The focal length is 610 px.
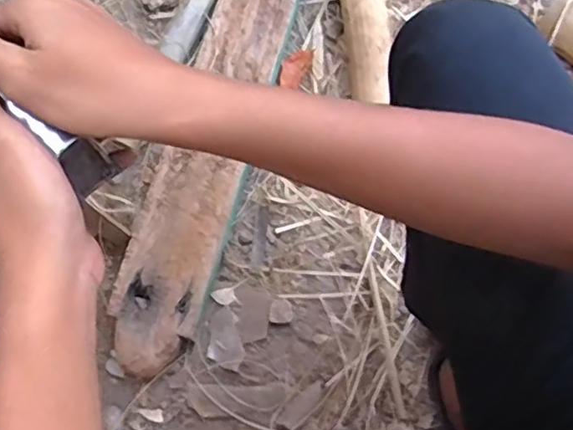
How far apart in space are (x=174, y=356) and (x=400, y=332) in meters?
0.274

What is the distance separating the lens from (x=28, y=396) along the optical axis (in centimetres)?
27.2

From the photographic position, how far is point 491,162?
0.998 ft

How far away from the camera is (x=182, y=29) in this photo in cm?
84.3

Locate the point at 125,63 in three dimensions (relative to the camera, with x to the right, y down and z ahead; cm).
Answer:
(-7.8, -7.4, 28.7)

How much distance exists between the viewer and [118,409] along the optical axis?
74.7cm

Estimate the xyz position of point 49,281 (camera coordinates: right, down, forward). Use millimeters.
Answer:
(-108, 29, 283)

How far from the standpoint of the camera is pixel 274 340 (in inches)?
30.05

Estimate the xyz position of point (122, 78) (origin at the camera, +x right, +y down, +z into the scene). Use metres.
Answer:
(-0.078, -0.066, 0.286)

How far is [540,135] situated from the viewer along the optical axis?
1.037ft

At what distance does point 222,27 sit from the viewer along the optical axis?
33.44 inches

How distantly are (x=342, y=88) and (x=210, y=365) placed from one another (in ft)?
1.327

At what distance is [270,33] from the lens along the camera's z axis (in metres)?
0.839

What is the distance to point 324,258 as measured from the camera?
79.6 cm
